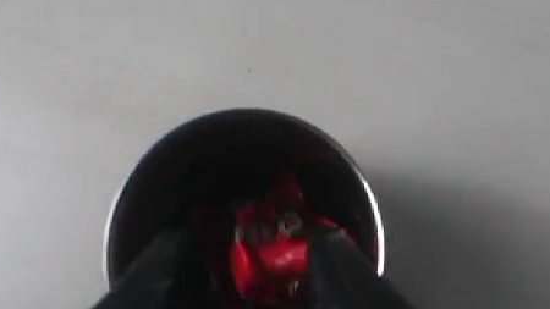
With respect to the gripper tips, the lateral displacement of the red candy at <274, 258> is 0.7 centimetres right.
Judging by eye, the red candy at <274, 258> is 16.2 centimetres from the camera.
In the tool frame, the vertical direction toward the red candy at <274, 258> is down.
